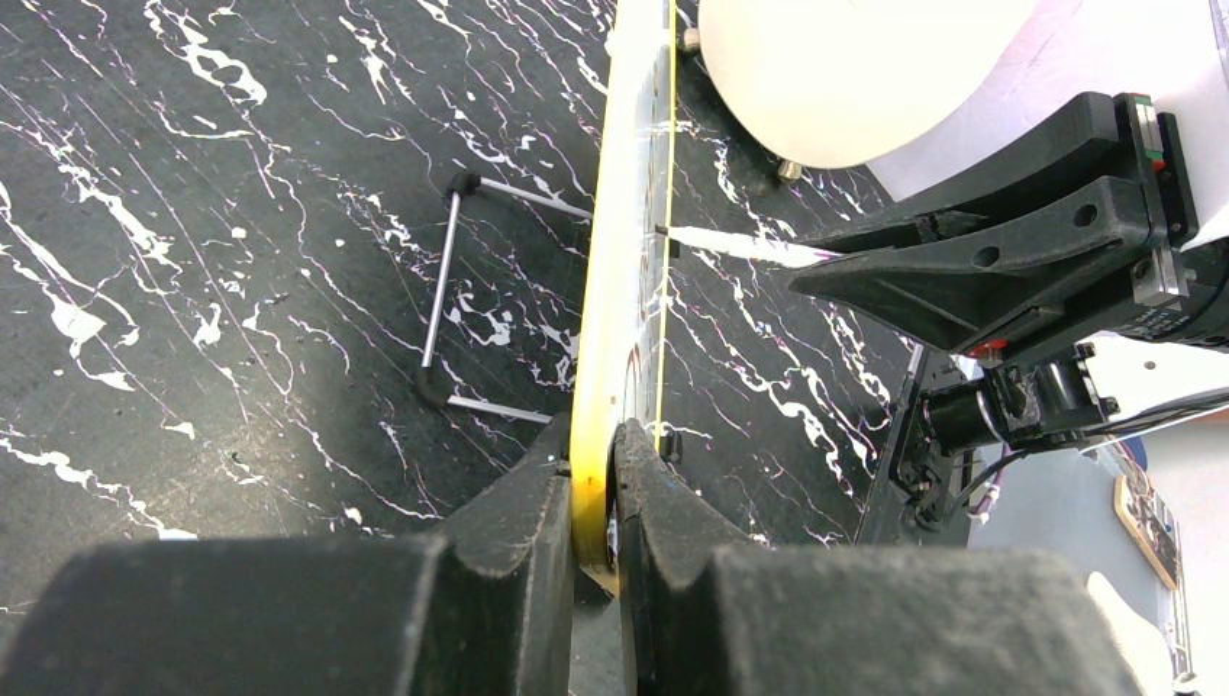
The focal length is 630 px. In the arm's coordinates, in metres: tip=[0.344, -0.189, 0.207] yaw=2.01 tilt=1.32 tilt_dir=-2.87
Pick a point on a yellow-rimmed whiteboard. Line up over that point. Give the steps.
Yellow-rimmed whiteboard: at (629, 260)
Where the gripper would land: (370, 523)
Gap right in the image ≈ -0.013 m (measured parallel to the ground, though from here the point appears right of the landing spot)
Gap up in the image ≈ 0.025 m
Image right, in the arm's axes = (cos(yaw), sin(yaw)) = (cos(2.01), sin(2.01)) = (-0.425, 0.905)
Image up, in the arm's axes = (-sin(yaw), cos(yaw)) = (-0.905, -0.425)
Move = gap right · image right + gap up · image up = -0.013 · (-0.425, 0.905) + 0.025 · (-0.905, -0.425) = (-0.017, -0.022) m
Target = tip + move = (0.344, -0.189) + (-0.017, -0.022) = (0.327, -0.211) m
Distance to move = √((-0.017)² + (-0.022)²) = 0.028 m
Lined up to begin with (within 0.02 m)? 0.028 ≥ 0.02, so no
